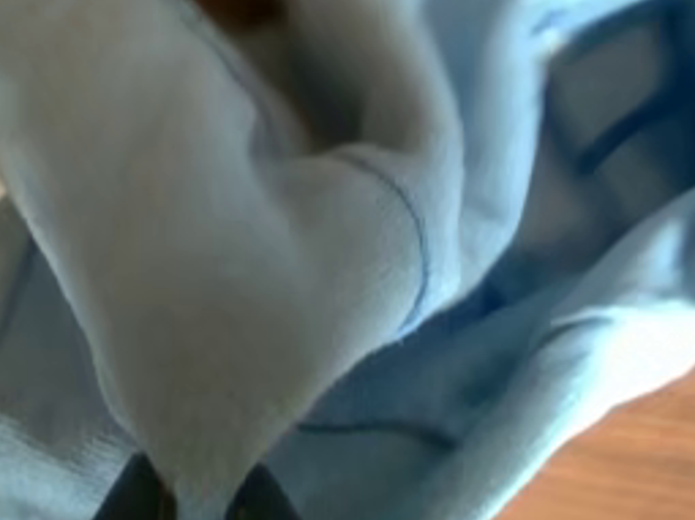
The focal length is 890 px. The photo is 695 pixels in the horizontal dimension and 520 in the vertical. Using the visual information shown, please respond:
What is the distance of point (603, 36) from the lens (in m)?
0.217

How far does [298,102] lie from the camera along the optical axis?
200 mm

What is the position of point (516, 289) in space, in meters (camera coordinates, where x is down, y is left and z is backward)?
(0.007, -0.040, -0.224)

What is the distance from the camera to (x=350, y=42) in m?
0.196

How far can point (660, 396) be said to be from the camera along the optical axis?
0.279m

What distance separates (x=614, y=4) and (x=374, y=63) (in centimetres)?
6.2

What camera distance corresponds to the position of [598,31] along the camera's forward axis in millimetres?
217

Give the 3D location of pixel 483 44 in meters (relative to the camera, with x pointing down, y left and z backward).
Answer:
(-0.049, -0.030, -0.205)

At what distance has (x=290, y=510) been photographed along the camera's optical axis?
0.081 m

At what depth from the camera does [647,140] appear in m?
0.228

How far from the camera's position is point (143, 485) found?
0.273 ft

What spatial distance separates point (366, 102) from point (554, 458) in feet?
0.487

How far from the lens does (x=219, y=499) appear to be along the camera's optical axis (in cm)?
8.5

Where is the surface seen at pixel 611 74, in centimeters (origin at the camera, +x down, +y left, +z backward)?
(-4.5, -6.2, -22.2)
